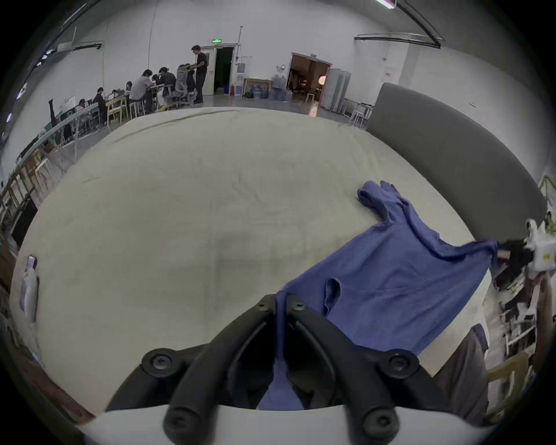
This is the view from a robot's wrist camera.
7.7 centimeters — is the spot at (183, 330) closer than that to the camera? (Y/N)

N

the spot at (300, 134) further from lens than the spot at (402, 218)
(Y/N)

Y

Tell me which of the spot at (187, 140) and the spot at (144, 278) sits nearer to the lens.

spot at (144, 278)

